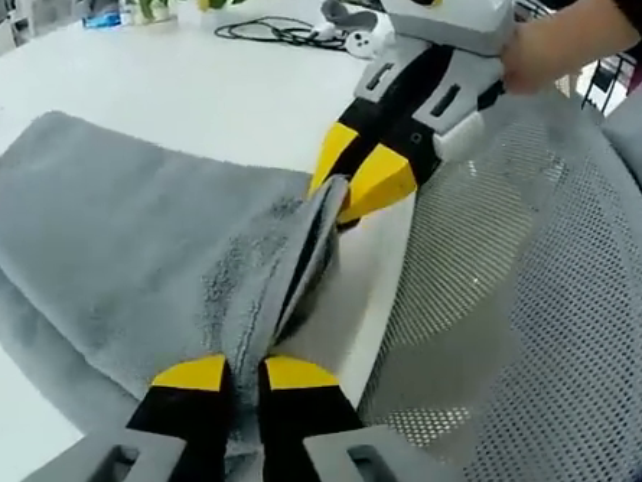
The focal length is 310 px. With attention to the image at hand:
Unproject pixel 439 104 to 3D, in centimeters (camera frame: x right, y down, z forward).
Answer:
(6.9, -7.2, 14.8)

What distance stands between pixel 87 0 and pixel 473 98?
1.11m

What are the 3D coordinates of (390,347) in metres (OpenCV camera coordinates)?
(0.048, 0.070, 0.192)

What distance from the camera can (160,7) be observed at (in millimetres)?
519

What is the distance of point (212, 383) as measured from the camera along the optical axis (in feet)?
0.28

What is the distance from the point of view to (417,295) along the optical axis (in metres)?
0.22

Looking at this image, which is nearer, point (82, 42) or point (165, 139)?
point (165, 139)

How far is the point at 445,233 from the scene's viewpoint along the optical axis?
25.1 centimetres

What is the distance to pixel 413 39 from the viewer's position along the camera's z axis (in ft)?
0.55

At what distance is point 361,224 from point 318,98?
0.22 m

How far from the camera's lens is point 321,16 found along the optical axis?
841 millimetres

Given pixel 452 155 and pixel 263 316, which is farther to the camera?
pixel 452 155

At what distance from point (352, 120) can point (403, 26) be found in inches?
3.00

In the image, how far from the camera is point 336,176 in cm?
16.6

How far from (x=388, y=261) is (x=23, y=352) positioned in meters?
0.27

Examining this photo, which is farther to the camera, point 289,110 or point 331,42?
point 331,42

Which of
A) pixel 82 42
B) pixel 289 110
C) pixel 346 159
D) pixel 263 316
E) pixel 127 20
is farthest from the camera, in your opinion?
pixel 127 20

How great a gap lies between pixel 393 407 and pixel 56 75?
66.8 cm

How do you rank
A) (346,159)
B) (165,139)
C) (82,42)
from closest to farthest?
(346,159) → (165,139) → (82,42)

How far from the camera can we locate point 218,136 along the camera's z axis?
0.943 feet

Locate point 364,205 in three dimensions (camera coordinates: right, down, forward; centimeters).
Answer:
(2.3, -1.8, 15.9)

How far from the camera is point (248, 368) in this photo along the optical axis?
0.10 metres

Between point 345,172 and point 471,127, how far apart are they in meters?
0.08
